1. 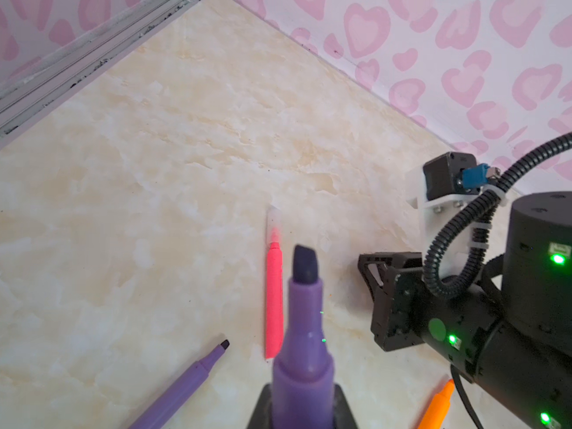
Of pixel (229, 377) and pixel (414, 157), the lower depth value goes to pixel (229, 377).
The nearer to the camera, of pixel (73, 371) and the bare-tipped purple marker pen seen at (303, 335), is the bare-tipped purple marker pen seen at (303, 335).
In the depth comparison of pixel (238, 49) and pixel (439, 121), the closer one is pixel (238, 49).
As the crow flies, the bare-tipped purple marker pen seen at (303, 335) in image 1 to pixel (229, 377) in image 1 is 20.2 cm.
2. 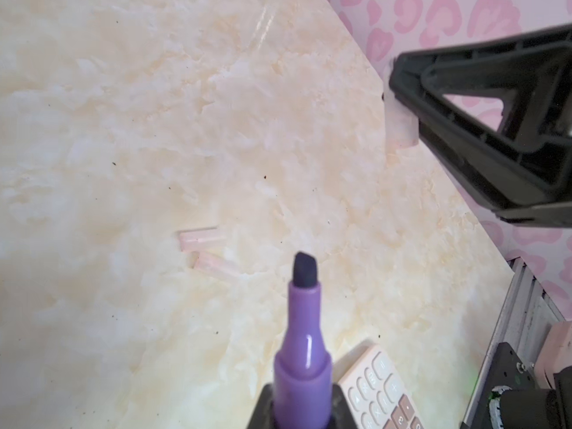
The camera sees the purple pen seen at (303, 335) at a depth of 6.6 cm.
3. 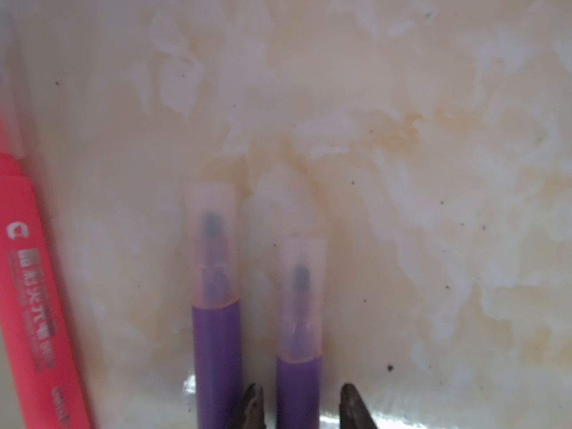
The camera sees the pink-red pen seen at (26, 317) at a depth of 9.5 cm.
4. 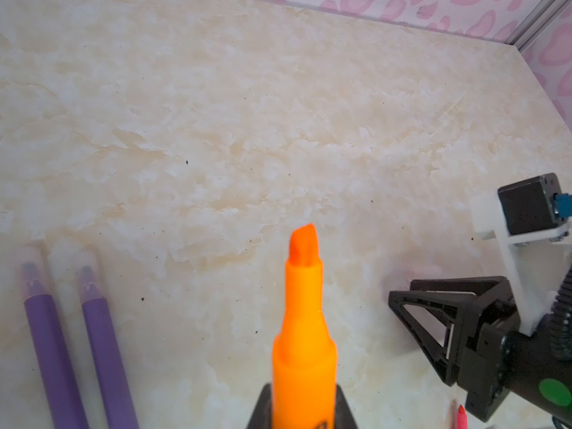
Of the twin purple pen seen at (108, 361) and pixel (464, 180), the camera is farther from pixel (464, 180).
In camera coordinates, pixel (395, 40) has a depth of 49.2 cm.
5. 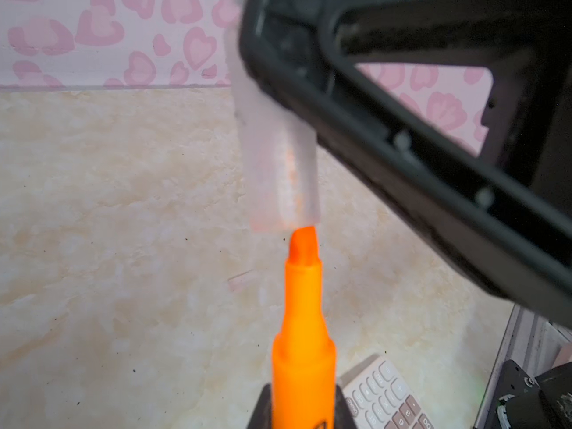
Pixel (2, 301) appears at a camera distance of 27.1 cm.
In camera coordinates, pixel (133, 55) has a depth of 55.2 cm.
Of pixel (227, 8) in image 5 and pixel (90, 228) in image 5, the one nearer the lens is pixel (90, 228) in image 5.
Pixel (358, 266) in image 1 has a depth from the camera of 31.5 cm.
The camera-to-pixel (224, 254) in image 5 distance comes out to 38.6 cm.
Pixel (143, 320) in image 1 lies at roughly 23.3 cm from the camera.
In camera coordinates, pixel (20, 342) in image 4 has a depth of 19.9 cm.
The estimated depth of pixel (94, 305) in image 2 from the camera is 20.4 cm.
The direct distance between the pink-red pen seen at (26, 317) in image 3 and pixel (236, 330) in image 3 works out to 6.6 cm.
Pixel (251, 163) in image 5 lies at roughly 6.0 cm from the camera.
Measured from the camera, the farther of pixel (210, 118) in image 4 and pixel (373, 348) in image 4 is pixel (210, 118) in image 4.
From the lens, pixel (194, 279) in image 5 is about 34.9 cm away.
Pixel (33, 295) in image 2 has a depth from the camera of 19.2 cm.
